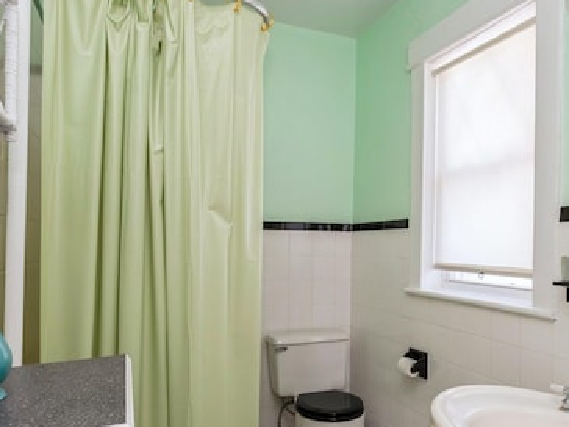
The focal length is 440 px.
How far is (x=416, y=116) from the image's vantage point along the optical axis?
2.07 meters

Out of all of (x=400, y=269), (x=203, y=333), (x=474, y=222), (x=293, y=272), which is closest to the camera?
(x=203, y=333)

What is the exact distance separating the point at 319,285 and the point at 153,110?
144 centimetres

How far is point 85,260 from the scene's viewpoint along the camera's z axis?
147 cm

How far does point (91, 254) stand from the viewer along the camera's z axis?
147 cm

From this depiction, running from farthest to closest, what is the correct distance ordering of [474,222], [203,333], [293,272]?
[293,272]
[474,222]
[203,333]

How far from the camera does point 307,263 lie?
259 cm

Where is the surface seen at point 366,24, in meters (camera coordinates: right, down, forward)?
(0.48, -1.07, 2.55)

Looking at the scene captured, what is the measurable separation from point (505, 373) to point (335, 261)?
1.29 meters

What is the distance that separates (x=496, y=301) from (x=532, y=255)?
23cm

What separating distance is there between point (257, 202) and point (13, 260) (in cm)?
74

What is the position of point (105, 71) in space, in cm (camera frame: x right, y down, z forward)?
(-55, -45, 154)

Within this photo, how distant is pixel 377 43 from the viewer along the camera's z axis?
2.49 m

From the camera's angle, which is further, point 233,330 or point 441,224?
point 441,224

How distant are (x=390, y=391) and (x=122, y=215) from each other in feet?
5.04

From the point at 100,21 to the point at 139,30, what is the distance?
0.37 ft

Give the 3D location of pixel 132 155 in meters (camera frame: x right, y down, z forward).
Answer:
(-0.47, -0.18, 1.51)

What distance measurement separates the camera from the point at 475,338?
1.61m

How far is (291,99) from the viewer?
262cm

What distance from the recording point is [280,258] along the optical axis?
2.56 metres

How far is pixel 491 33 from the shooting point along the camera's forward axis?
1.70m

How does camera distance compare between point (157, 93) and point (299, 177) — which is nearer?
point (157, 93)
